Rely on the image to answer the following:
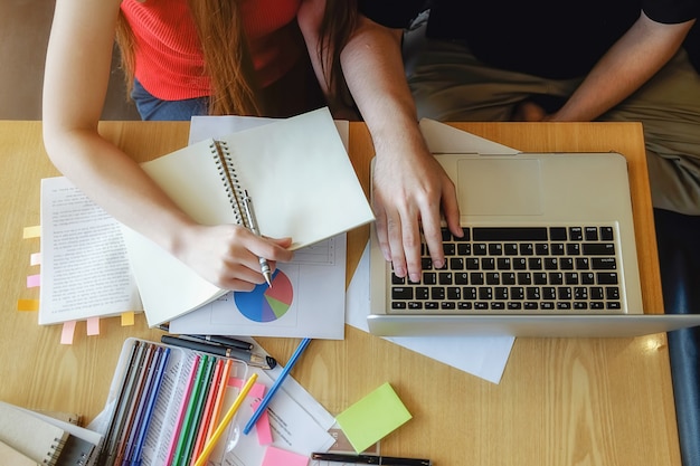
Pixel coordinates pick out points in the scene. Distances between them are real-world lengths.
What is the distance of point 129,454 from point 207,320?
181 millimetres

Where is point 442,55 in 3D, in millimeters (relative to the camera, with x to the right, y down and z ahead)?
(171, -330, 1081)

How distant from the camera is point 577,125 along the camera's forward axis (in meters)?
0.80

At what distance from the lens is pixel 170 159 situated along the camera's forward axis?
0.79 metres

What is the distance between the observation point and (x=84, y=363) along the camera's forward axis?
0.74 metres

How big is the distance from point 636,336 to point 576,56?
1.74 ft

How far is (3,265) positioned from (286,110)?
54 cm

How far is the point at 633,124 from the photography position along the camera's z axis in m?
0.79

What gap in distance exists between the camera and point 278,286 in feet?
2.44

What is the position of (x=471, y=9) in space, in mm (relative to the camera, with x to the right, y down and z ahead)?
(211, -388, 1012)

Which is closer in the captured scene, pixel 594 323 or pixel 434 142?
pixel 594 323

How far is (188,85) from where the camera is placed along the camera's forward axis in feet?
3.26

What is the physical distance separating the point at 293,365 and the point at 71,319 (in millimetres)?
294

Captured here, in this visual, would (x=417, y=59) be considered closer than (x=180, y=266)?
No

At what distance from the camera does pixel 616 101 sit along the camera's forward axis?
0.98 meters

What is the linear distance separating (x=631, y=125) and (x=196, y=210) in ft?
1.96

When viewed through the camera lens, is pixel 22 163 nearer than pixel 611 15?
Yes

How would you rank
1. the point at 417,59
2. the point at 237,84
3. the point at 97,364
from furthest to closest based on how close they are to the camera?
the point at 417,59, the point at 237,84, the point at 97,364

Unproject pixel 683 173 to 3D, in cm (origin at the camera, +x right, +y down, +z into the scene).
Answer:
(57, -10, 100)

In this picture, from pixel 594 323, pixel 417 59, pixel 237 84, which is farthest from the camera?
pixel 417 59

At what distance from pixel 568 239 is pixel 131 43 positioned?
0.67m

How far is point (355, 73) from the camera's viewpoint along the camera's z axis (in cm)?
86

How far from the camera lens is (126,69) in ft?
3.02
